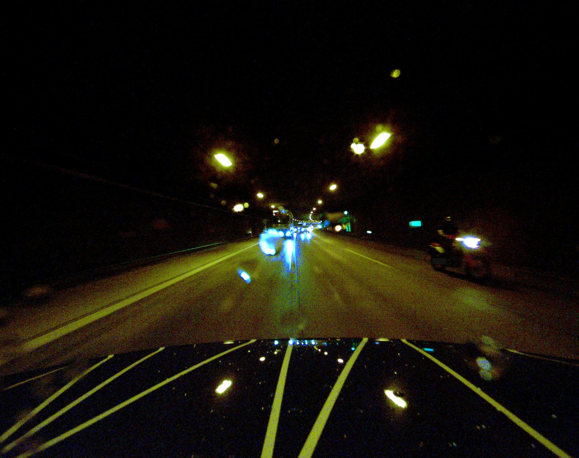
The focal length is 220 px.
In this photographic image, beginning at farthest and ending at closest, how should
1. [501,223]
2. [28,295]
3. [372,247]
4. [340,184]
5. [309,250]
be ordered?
[340,184], [372,247], [309,250], [501,223], [28,295]

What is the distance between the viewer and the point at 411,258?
830 centimetres

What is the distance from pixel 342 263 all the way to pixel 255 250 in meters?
8.30

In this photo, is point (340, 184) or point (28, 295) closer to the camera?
point (28, 295)

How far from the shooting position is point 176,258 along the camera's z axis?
12156mm

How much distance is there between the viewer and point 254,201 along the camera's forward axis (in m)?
25.6

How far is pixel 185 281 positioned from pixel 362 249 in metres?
12.0

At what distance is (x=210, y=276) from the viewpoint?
7.76 m

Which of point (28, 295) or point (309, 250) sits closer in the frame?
point (28, 295)

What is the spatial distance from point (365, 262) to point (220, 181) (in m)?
10.3

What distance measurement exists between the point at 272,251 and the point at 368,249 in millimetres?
6700

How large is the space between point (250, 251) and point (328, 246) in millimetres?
6608

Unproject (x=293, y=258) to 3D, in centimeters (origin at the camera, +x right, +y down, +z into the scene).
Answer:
(24, 158, 1183)

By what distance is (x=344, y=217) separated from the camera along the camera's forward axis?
3809cm

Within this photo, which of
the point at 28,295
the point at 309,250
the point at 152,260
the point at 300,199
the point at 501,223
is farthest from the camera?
the point at 300,199

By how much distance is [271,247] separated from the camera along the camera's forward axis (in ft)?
58.0

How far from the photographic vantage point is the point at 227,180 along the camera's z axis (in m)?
14.4

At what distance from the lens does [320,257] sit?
1180cm

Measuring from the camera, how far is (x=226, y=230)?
2411 centimetres

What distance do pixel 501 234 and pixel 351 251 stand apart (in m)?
7.34

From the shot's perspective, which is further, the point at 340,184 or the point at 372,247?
the point at 340,184

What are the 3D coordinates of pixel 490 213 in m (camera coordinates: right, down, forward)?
(8.69, -0.68, 9.25)

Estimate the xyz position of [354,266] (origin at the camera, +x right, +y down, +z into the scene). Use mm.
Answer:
(2738, 1566, 9133)
